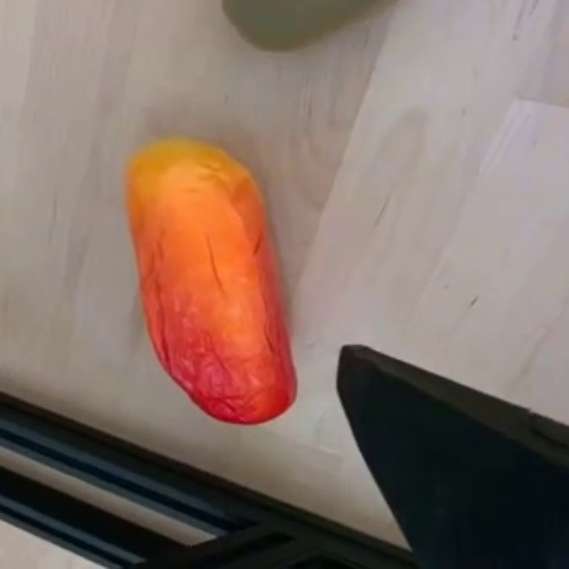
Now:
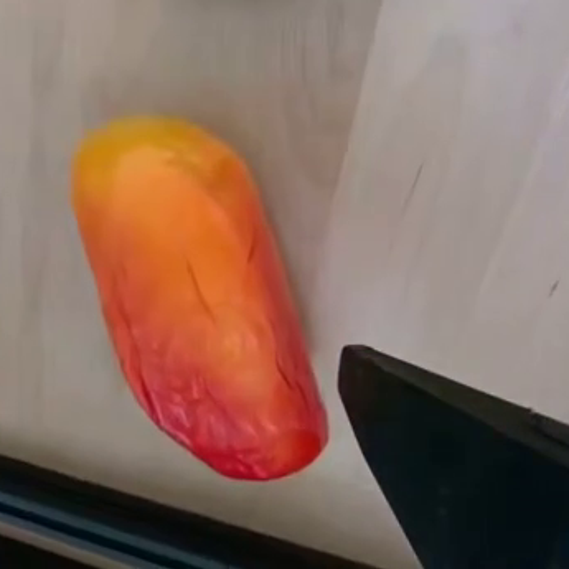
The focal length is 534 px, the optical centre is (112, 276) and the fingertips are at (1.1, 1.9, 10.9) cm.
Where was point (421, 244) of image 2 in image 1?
[382, 258]
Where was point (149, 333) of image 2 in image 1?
[174, 299]
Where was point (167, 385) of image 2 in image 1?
[181, 341]
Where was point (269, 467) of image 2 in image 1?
[249, 413]
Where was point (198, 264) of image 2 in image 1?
[217, 252]
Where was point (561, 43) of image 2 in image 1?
[492, 125]
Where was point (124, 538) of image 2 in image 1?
[129, 476]
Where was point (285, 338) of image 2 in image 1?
[274, 315]
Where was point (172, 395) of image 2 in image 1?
[184, 349]
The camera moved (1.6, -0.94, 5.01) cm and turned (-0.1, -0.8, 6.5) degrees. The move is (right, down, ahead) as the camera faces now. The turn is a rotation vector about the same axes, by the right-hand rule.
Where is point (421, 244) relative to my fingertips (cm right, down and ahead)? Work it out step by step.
Same point in image 1: (382, 258)
Lens distortion: small
With the camera's turn undone = (382, 258) rotated by (0.1, 0.8, -6.5) degrees = (388, 226)
Disparity in x = 388 - 421 = -33 px
Pixels from centre = 388 - 112 = 276 px
Depth = (focal length * move right - pixels from centre * move ahead) / disparity = (534 * 1.6 - 276 * 5.01) / (-33) = (854.4 - 1382.76) / (-33) = -528.36 / (-33) = 16.0 cm
Right of the camera = (x - centre x) * depth / focal length = (421 - 112) * 16.0 / 534 = 9.3 cm
Down from the camera = (y - centre y) * depth / focal length = (244 - 276) * 16.0 / 534 = -1.0 cm
Offset = (right, down, depth) - fingertips = (9.3, -1.0, 16.0) - (1.1, 1.9, 10.9) = (8.2, -2.9, 5.1) cm
Would the fingertips close on that exact spot? no
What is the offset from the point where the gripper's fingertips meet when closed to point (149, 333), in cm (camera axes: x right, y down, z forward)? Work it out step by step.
Same point in image 1: (174, 299)
Lens distortion: small
With the camera's turn undone = (174, 299) rotated by (0.1, 0.8, -6.5) degrees = (184, 291)
Disparity in y = 291 - 333 = -42 px
Pixels from centre = 291 - 276 = 15 px
Depth = (focal length * move down - pixels from centre * move ahead) / disparity = (534 * (-0.94) - 15 * 5.01) / (-42) = (-501.96 - 75.15) / (-42) = -577.11 / (-42) = 13.7 cm
Right of the camera = (x - centre x) * depth / focal length = (149 - 112) * 13.7 / 534 = 0.9 cm
Down from the camera = (y - centre y) * depth / focal length = (333 - 276) * 13.7 / 534 = 1.5 cm
Offset = (right, down, depth) - fingertips = (0.9, 1.5, 13.7) - (1.1, 1.9, 10.9) = (-0.2, -0.4, 2.8) cm
Would the fingertips close on that exact spot? no
